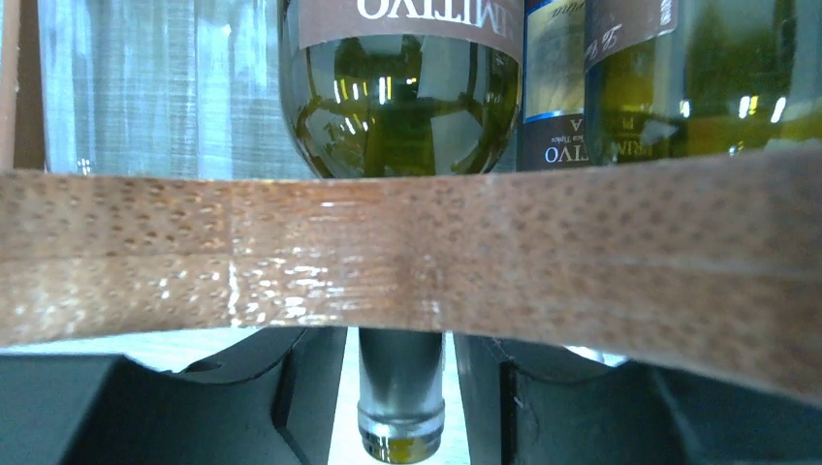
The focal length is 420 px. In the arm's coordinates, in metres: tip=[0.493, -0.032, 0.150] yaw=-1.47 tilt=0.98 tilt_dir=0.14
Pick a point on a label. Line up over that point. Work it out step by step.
Label: pixel (484, 21)
Where the gripper would land: (397, 288)
Error right in the image ~ 0.023 m
Error up in the image ~ 0.060 m
Image right, in the arm's axes = (cos(yaw), sin(yaw)) = (cos(-1.47), sin(-1.47)) = (0.101, -0.995)
Image up, in the arm's axes = (-sin(yaw), cos(yaw)) = (0.995, 0.101)
Move = error right * image right + error up * image up = 0.023 * (0.101, -0.995) + 0.060 * (0.995, 0.101) = (0.062, -0.017) m
Goal = tip + move = (0.493, -0.032) + (0.062, -0.017) = (0.555, -0.049) m
Distance to move = sqrt(0.062**2 + (-0.017)**2) = 0.064 m
Lined up to begin with (within 0.02 m)? 0.064 >= 0.02, so no
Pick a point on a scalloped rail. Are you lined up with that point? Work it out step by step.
Scalloped rail: pixel (648, 262)
Where the gripper would land: (397, 288)
Error right in the image ~ 0.037 m
Error up in the image ~ 0.005 m
Image right, in the arm's axes = (cos(yaw), sin(yaw)) = (cos(-1.47), sin(-1.47)) = (0.101, -0.995)
Image up, in the arm's axes = (-sin(yaw), cos(yaw)) = (0.995, 0.101)
Move = error right * image right + error up * image up = 0.037 * (0.101, -0.995) + 0.005 * (0.995, 0.101) = (0.009, -0.036) m
Goal = tip + move = (0.493, -0.032) + (0.009, -0.036) = (0.502, -0.068) m
Distance to move = sqrt(0.009**2 + (-0.036)**2) = 0.037 m
Lined up (within 0.02 m)? 0.037 >= 0.02, so no
